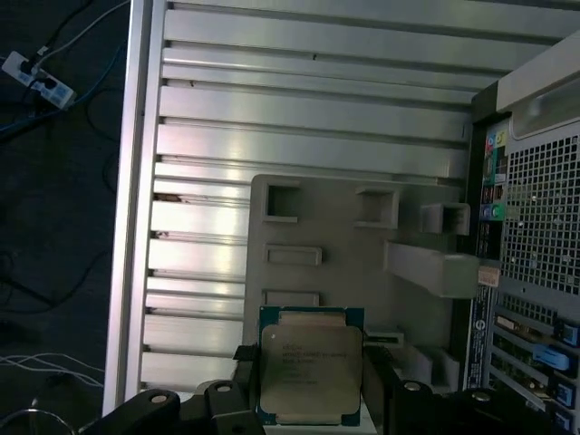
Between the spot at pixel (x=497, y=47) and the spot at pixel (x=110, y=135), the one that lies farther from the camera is the spot at pixel (x=110, y=135).
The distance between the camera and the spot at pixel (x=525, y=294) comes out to 29 centimetres.
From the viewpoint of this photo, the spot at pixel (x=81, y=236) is 118 centimetres away.
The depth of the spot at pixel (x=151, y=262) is 37 centimetres.
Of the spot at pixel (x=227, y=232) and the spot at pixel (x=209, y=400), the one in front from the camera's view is the spot at pixel (x=209, y=400).
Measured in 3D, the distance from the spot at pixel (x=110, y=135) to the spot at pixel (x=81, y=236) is 35 centimetres.
